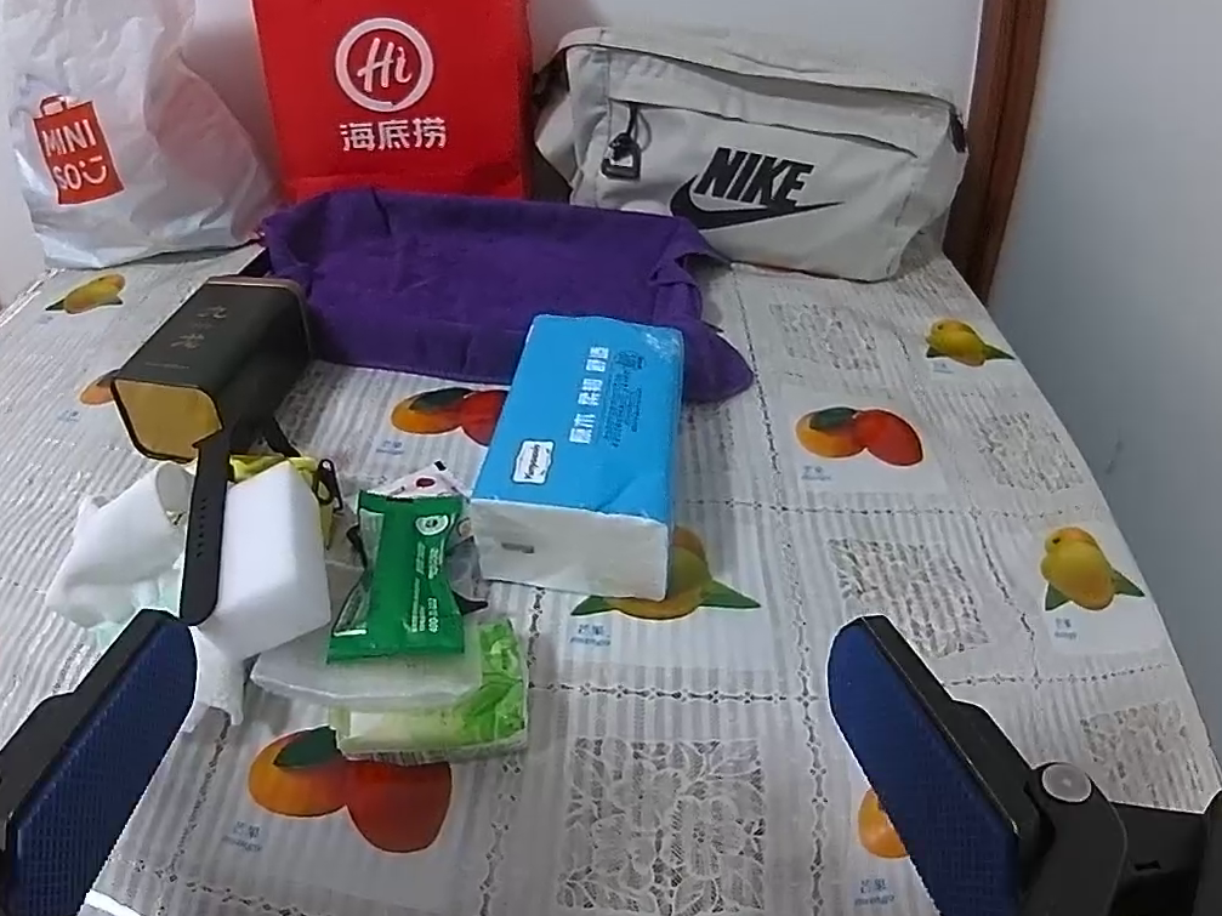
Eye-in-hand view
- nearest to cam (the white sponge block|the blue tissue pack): white sponge block
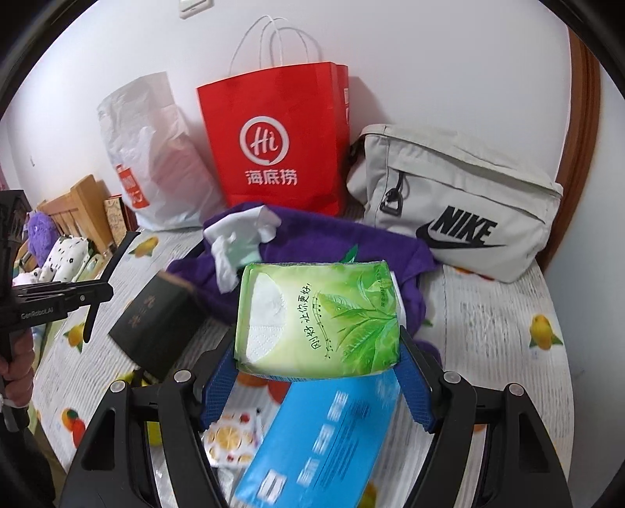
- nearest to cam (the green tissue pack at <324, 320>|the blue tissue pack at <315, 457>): green tissue pack
